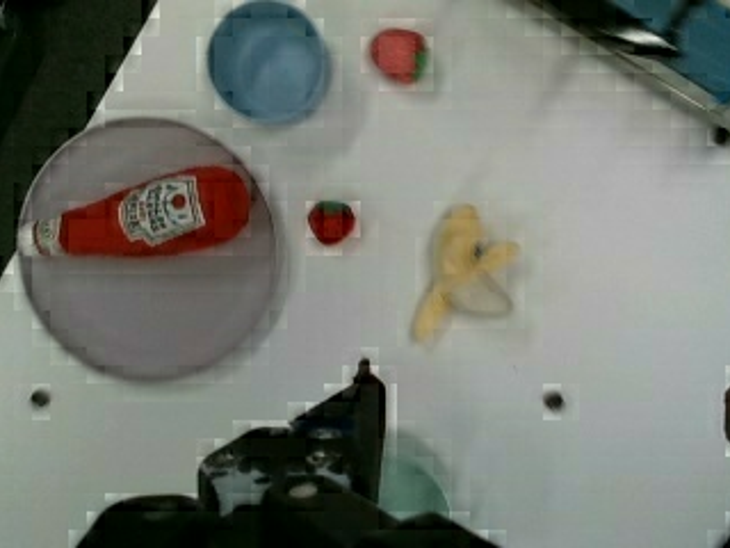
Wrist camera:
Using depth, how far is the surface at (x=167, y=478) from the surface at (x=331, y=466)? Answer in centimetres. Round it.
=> 57 centimetres
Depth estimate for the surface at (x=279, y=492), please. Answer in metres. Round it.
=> 0.10 metres
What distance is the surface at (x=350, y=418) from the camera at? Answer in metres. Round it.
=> 0.13 metres
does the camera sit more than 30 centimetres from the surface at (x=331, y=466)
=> No
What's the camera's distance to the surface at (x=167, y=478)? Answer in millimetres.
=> 634 millimetres
